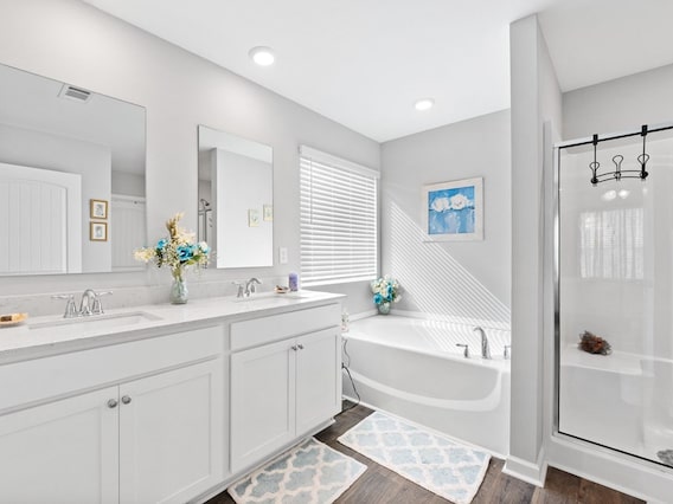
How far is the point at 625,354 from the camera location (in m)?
2.06

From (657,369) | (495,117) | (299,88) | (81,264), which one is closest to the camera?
(81,264)

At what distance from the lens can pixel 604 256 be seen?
210cm

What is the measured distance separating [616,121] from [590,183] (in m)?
0.90

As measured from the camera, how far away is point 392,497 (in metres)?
1.69

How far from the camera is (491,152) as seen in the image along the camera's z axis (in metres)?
3.17

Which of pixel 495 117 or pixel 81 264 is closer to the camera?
pixel 81 264

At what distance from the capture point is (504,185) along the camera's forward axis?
3115 mm

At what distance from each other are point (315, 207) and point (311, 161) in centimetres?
41

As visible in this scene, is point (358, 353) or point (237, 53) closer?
point (237, 53)

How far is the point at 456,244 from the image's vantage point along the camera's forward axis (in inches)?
133

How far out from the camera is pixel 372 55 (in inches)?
86.2

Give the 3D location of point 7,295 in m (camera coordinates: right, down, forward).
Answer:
(-1.46, 0.19, 1.43)

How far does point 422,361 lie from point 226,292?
1.44 meters

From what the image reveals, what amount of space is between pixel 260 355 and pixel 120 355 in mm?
692

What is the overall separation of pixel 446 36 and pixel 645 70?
161 centimetres

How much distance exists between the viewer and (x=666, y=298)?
6.42 feet

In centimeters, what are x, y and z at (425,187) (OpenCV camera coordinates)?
(92, -67, 356)

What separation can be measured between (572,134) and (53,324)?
362 centimetres

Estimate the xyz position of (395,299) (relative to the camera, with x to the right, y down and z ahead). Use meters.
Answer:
(0.62, 0.52, 3.68)

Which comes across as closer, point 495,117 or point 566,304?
point 566,304

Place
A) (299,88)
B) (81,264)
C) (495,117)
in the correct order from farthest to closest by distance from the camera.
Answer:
(495,117)
(299,88)
(81,264)

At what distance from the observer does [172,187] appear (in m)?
2.01
